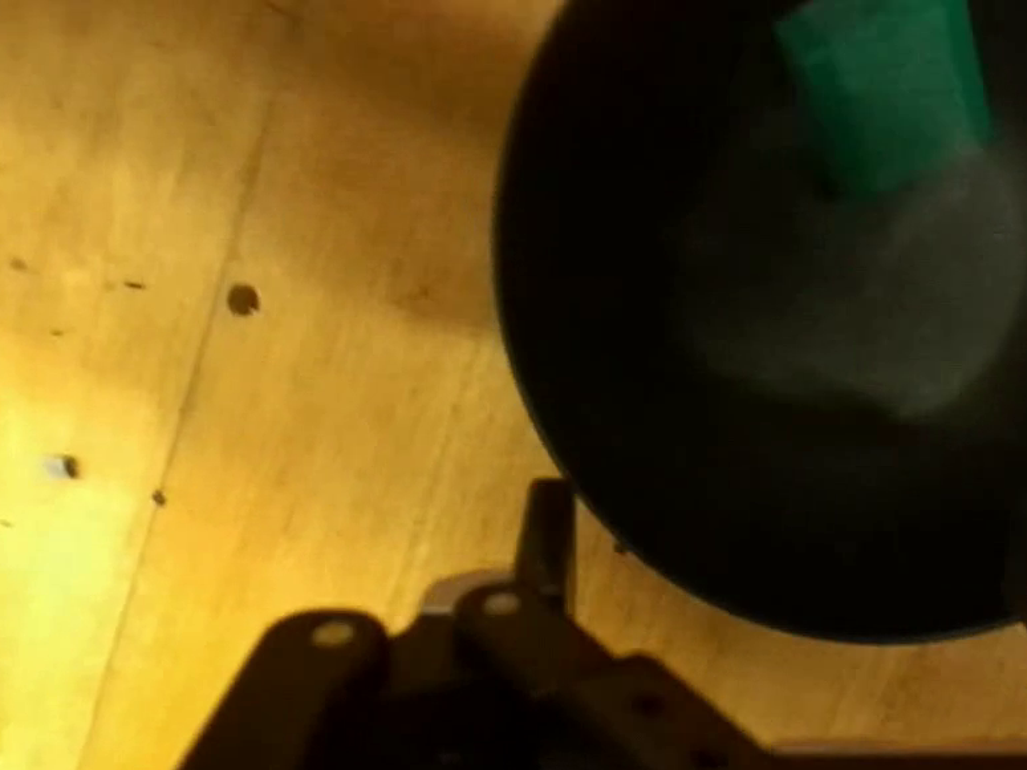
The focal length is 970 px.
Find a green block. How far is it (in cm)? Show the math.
Location: (894, 93)
Opposite edges: (802, 105), (981, 70)
Span in pixels = √((981 − 802)² + (105 − 70)²) = 182 px
Physical span ≈ 4.7 cm
Distance = focal length × physical span ÷ span in pixels = 970 × 4.7 ÷ 182 = 25.0 cm
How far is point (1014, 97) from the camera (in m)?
0.260
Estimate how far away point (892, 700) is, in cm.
30.6
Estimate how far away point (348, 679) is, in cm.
10.3
